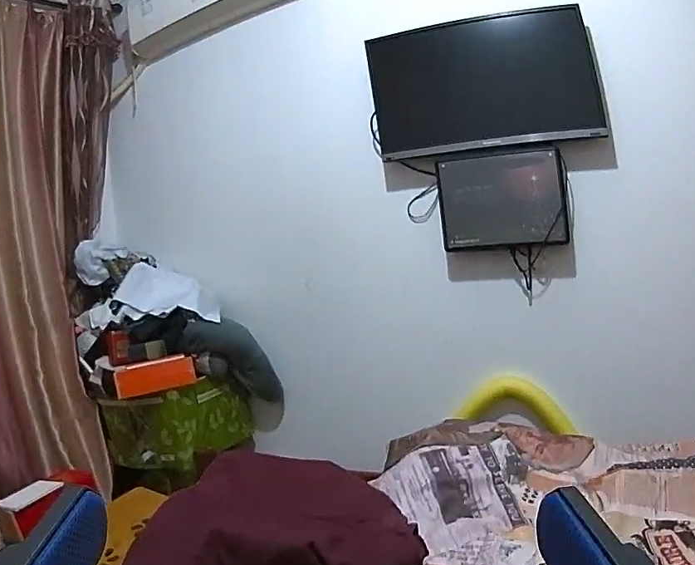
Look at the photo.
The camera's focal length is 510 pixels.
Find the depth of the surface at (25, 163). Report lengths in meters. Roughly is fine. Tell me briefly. About 1.7 meters.
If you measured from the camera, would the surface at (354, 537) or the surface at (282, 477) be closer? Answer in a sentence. The surface at (354, 537) is closest.
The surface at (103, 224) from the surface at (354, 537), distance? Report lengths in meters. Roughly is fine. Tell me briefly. Best guess: 2.2 meters.
